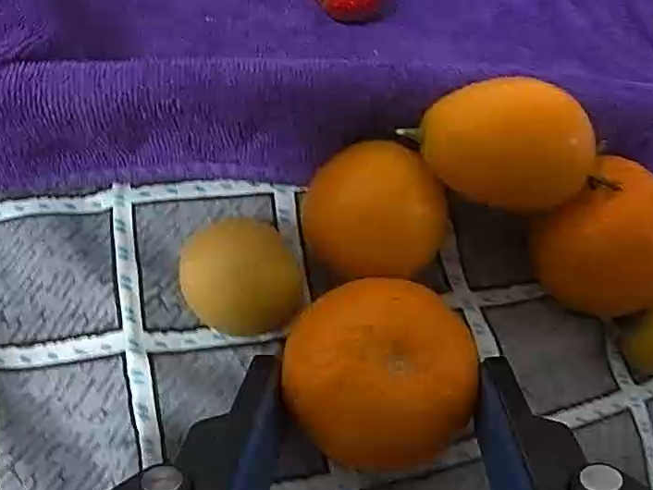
far object the orange seen at column 380, row 372 vs the purple towel	The purple towel
